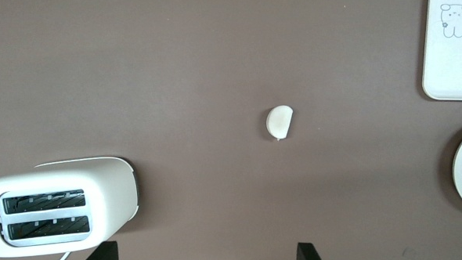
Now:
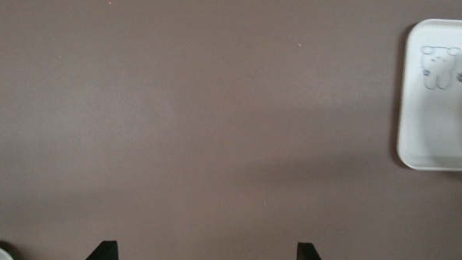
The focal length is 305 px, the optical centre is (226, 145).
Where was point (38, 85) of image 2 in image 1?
[152, 41]
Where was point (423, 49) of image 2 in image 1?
[442, 7]
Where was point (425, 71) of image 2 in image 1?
[444, 24]
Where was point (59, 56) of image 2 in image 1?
[167, 19]
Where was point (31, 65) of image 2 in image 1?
[147, 26]
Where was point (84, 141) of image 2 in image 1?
[185, 81]
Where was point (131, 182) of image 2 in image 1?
[218, 112]
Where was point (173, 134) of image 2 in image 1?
[250, 75]
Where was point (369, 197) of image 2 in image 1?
[401, 124]
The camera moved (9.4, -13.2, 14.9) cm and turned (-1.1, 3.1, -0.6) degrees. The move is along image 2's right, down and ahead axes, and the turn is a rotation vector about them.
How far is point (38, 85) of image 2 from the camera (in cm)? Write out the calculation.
Match in image 1: (152, 41)
Lens distortion: small
With the camera's turn undone = (152, 41) rotated by (1.1, -3.1, 0.6) degrees = (135, 32)
Disparity in x = 135 − 38 = 97 px
Pixels from centre = 135 − 226 = -91 px
Depth = (focal length × move right − pixels from centre × move ahead) ÷ disparity = (305 × 9.4 − (-91) × 14.9) ÷ 97 = (2867 − (-1355.9)) ÷ 97 = 4222.9 ÷ 97 = 43.5 cm
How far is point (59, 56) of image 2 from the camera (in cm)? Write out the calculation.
Match in image 1: (167, 19)
Lens distortion: small
With the camera's turn undone = (167, 19) rotated by (1.1, -3.1, 0.6) degrees = (151, 10)
Disparity in x = 151 − 59 = 92 px
Pixels from centre = 151 − 226 = -75 px
Depth = (focal length × move right − pixels from centre × move ahead) ÷ disparity = (305 × 9.4 − (-75) × 14.9) ÷ 92 = (2867 − (-1117.5)) ÷ 92 = 3984.5 ÷ 92 = 43.3 cm
